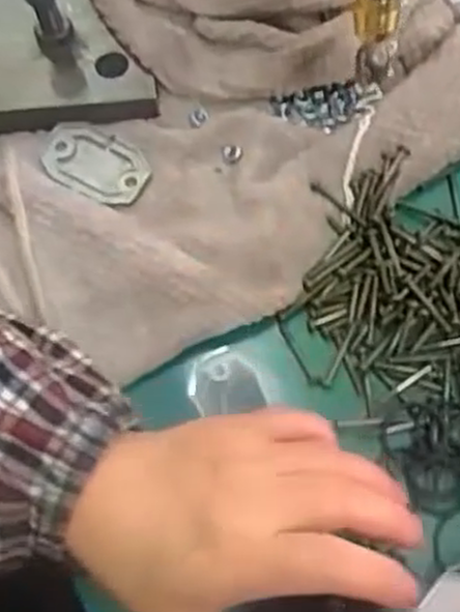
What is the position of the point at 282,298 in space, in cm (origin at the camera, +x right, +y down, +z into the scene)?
(2.6, -0.4, 39.9)

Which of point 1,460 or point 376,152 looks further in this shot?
point 376,152

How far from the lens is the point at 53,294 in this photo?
15.87 inches

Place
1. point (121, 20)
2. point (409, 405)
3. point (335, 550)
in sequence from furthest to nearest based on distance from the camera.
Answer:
point (121, 20) > point (409, 405) > point (335, 550)

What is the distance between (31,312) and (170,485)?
129mm

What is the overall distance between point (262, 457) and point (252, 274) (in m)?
0.104

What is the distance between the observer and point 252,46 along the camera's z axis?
1.412 ft

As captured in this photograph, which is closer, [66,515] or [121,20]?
[66,515]

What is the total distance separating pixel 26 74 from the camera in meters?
0.438

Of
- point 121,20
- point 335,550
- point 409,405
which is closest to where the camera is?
point 335,550

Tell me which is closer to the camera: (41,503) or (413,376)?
(41,503)

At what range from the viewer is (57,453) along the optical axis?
0.320m

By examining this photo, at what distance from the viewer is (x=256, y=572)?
0.302 meters

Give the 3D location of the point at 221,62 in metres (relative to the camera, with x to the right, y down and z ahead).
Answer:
(-0.005, -0.135, 0.439)

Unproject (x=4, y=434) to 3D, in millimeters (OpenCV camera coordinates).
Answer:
(-87, 50, 317)

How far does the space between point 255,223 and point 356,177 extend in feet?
0.192

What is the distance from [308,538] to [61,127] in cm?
25.5

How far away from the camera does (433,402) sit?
0.387 m

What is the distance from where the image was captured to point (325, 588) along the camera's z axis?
298 millimetres

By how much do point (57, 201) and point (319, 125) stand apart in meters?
0.148

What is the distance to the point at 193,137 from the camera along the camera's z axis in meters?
0.430

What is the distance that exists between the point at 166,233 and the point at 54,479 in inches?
5.77

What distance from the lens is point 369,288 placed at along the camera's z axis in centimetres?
40.1
